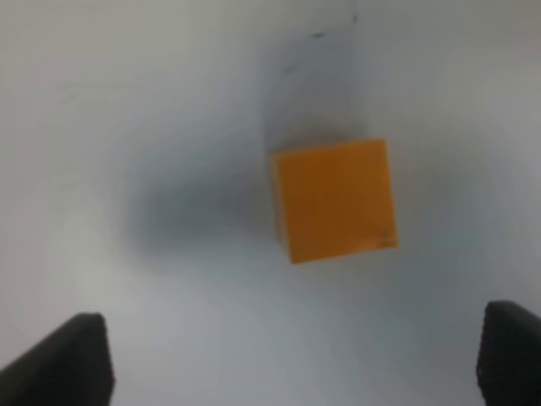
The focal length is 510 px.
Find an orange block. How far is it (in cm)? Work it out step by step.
Position in the image: (333, 194)
Opposite edges: (326, 146), (341, 254)
Span in pixels = √((341 - 326)² + (254 - 146)²) = 109 px
Real span ≈ 3.9 cm
Distance from the camera = focal length × real span / span in pixels = 510 × 3.9 / 109 = 18.2 cm
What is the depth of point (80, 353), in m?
0.103
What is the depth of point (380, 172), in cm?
18.3
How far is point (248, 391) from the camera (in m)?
0.228
